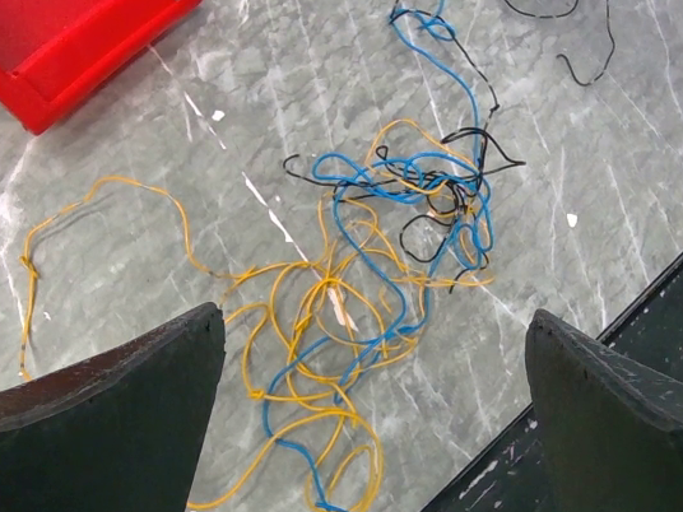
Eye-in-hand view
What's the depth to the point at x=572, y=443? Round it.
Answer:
0.10 metres
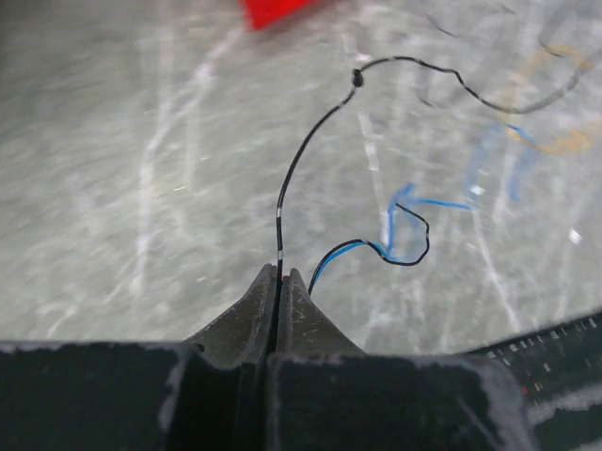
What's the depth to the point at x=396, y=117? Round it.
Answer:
0.32 metres
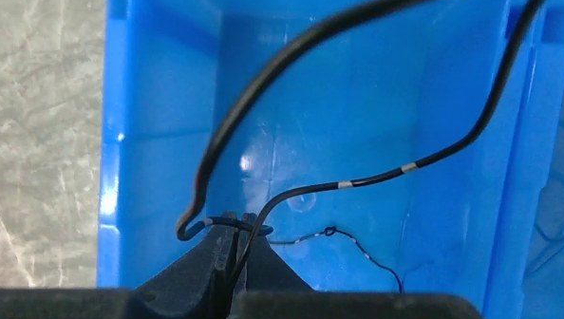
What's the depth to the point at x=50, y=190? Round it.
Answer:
0.29 metres
